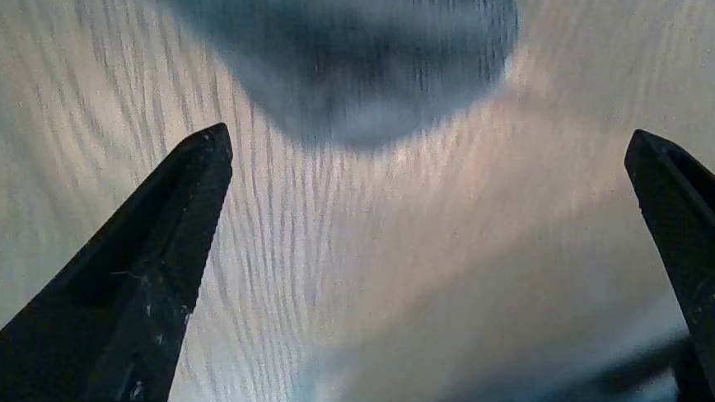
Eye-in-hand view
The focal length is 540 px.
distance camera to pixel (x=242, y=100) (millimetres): 205
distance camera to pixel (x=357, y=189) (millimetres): 256
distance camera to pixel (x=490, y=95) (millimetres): 216
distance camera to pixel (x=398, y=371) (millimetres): 443
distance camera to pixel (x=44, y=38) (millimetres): 176
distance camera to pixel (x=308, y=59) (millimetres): 163
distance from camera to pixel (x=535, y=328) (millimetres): 407
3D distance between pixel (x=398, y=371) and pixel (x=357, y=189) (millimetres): 238
